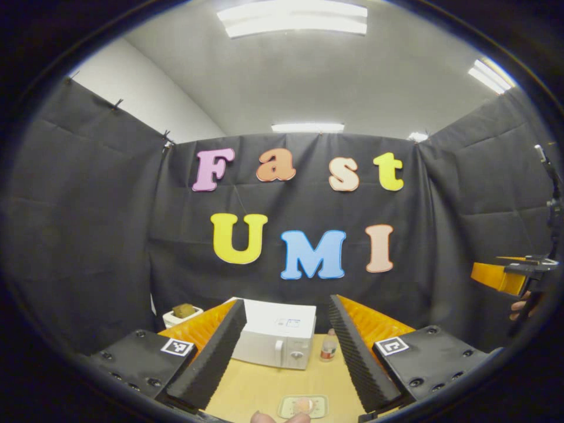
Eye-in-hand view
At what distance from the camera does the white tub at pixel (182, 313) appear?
69.5 cm

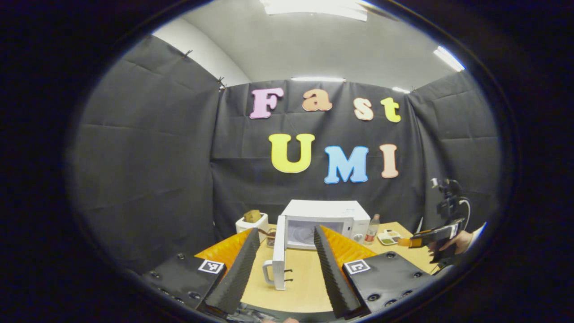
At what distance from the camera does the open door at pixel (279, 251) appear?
35.2 cm

